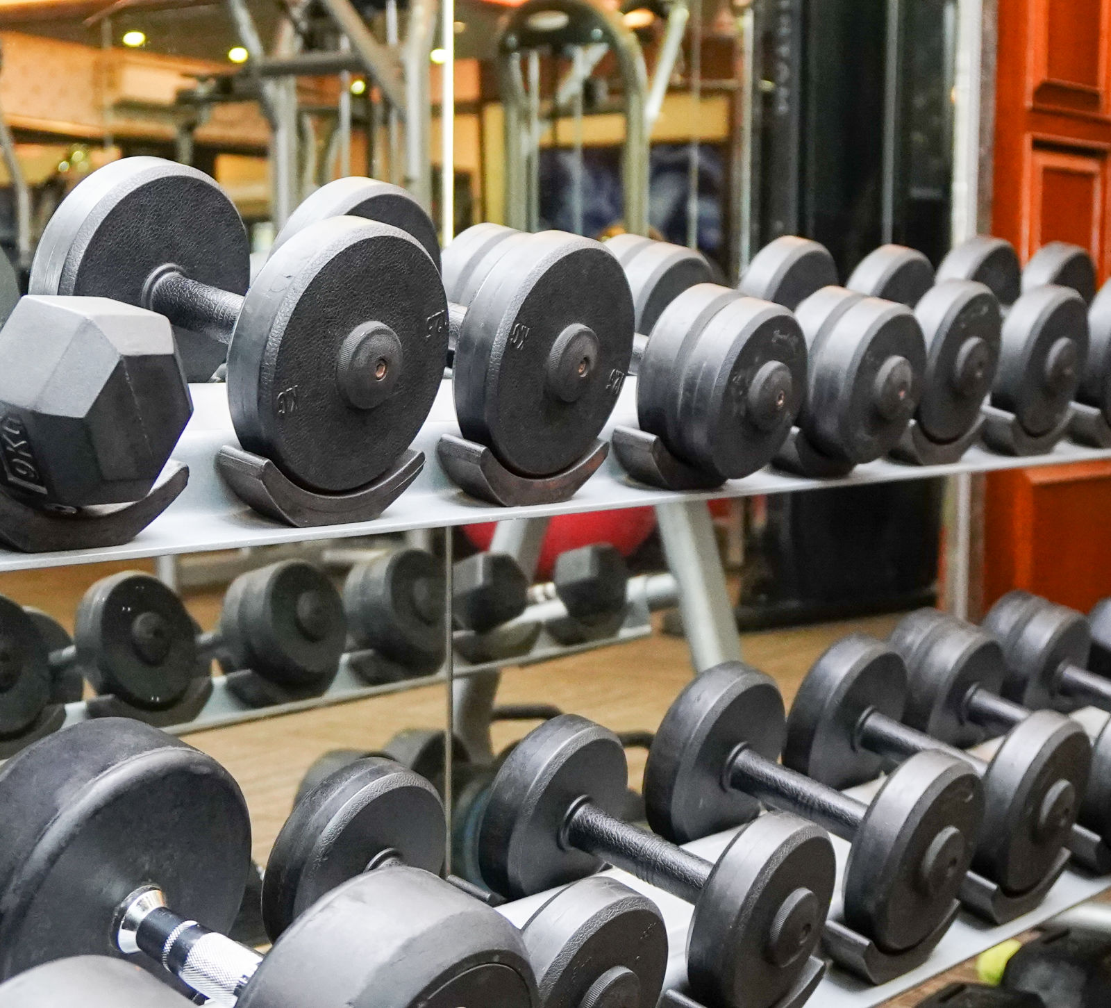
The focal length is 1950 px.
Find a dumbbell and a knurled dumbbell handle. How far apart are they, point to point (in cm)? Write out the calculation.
Dumbbell: pixel (270, 333), depth ≈ 113.7 cm
Knurled dumbbell handle: pixel (637, 852), depth ≈ 140.8 cm
Gap in the image plane ≈ 41.7 cm
Depth gap = 140.8 − 113.7 = 27.1 cm
Distance = √(gap in the image plane² + depth gap²) = √(41.7² + 27.1²) = 49.7 cm
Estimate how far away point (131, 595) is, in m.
1.524
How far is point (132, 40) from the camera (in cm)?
165.9
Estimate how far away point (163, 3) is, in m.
1.674
